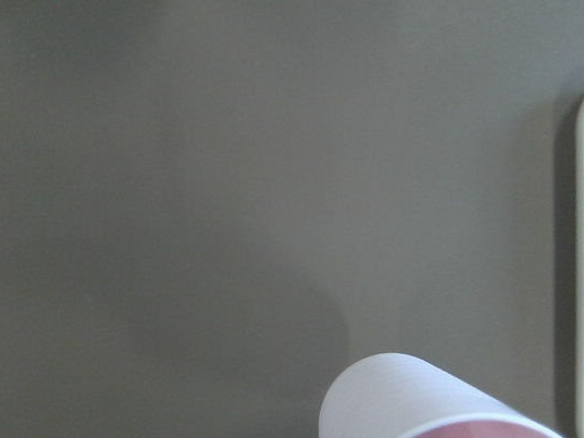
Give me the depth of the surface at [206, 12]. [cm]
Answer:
25cm
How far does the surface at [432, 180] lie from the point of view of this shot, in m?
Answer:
0.26m
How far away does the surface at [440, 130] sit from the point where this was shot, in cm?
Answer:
26cm
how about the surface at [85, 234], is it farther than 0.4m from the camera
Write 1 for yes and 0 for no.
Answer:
0
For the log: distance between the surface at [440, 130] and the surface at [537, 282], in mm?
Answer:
95mm
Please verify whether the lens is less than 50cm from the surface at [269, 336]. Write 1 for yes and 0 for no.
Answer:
1
